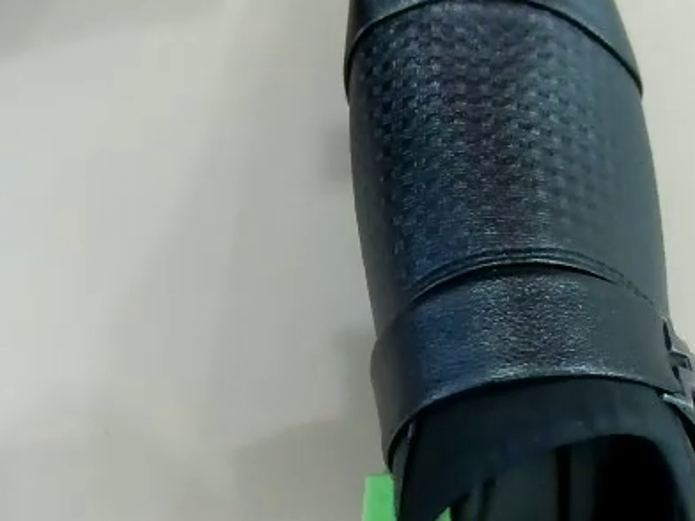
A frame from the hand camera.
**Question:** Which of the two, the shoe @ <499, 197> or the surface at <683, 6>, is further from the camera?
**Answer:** The surface at <683, 6> sits farther back.

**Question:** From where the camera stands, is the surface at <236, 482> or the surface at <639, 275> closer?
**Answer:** The surface at <639, 275> is in front.

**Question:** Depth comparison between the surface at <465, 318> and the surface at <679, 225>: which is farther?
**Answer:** The surface at <679, 225>, I'd say.

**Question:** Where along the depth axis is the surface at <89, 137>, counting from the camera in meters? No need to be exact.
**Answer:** It's about 0.21 m away.

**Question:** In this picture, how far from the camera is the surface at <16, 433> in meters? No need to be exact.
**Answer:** It's roughly 0.22 m from the lens.

